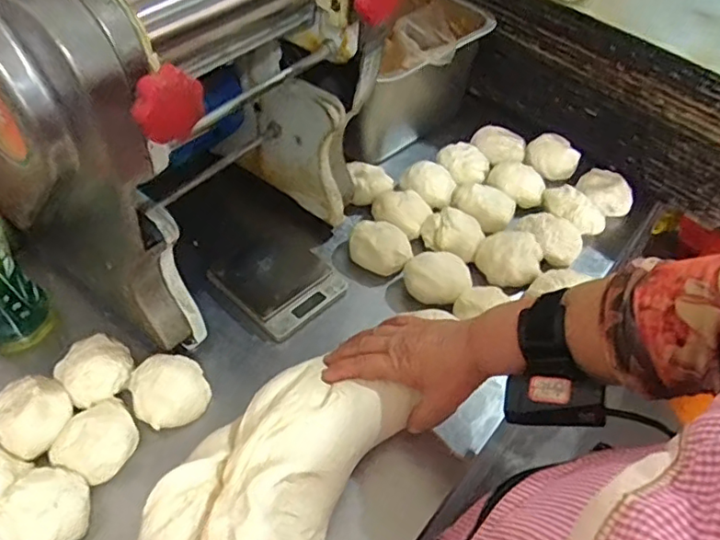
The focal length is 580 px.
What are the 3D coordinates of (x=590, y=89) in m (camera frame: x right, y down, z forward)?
(0.309, -0.242, 0.774)

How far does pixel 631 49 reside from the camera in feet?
2.333

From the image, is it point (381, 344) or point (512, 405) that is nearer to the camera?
point (512, 405)

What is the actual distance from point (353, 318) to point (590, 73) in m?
0.463

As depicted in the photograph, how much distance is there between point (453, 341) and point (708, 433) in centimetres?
24.7

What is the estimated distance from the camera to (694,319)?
358mm

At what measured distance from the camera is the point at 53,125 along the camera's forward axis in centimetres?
36.5

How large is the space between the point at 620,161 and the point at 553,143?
0.315ft

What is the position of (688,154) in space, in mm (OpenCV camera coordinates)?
(414, -146, 728)

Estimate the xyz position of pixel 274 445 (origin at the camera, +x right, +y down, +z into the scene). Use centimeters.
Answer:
(-6.7, 13.7, 45.1)

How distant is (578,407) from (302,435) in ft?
0.686

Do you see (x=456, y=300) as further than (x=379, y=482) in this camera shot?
Yes

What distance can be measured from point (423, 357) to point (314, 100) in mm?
281

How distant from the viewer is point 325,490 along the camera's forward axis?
0.456 m

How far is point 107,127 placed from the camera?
1.171 ft

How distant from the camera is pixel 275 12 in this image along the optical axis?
0.498 metres

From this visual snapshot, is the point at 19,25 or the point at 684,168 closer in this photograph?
the point at 19,25

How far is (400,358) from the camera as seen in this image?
504 mm

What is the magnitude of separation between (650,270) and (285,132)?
1.314ft

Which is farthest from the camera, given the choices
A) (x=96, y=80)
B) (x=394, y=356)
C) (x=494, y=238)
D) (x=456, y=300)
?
(x=494, y=238)

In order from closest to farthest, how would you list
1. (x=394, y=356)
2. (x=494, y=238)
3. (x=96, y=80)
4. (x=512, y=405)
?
1. (x=96, y=80)
2. (x=512, y=405)
3. (x=394, y=356)
4. (x=494, y=238)

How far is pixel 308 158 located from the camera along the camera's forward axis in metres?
0.640

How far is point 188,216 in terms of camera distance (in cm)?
69.9
